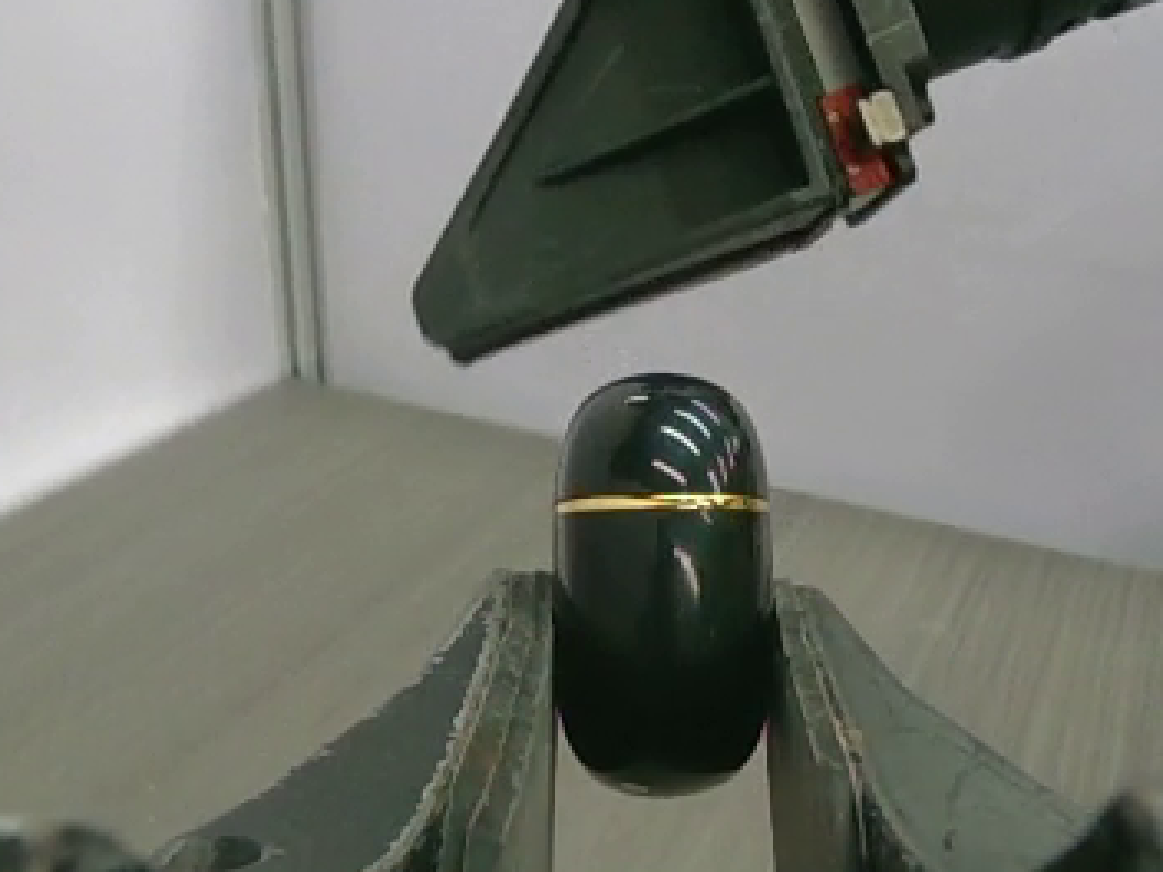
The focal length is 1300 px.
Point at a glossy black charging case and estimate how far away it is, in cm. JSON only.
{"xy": [662, 582], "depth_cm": 12.6}
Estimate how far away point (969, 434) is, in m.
0.847
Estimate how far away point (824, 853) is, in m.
0.083
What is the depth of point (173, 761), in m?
0.579
